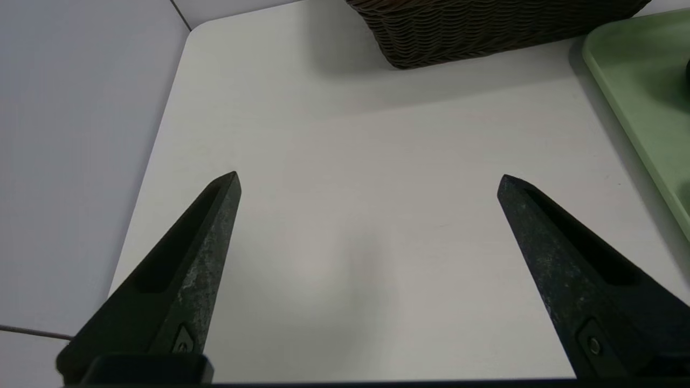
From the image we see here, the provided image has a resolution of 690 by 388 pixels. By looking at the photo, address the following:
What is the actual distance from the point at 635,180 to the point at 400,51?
0.211 metres

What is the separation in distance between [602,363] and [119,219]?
362mm

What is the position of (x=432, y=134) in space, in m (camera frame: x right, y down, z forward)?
(0.079, -0.049, 0.303)

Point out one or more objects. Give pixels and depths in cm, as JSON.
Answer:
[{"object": "white table", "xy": [345, 162], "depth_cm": 30.8}]

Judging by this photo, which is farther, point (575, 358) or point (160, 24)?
point (160, 24)

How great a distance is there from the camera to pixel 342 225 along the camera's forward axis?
27.8 centimetres

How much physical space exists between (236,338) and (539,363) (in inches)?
7.88

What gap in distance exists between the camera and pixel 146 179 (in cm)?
34.8

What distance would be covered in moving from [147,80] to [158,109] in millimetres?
32

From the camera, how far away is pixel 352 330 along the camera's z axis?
0.777ft

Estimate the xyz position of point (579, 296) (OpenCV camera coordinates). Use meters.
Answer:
(0.053, 0.024, 0.077)

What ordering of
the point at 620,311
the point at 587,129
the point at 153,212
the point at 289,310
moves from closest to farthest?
the point at 620,311, the point at 289,310, the point at 587,129, the point at 153,212

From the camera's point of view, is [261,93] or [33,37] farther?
[261,93]

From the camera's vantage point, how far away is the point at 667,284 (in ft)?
0.696

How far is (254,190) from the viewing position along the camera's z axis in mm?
313

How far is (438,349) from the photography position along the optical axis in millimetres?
221

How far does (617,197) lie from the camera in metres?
0.244

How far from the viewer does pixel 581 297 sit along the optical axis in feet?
0.252
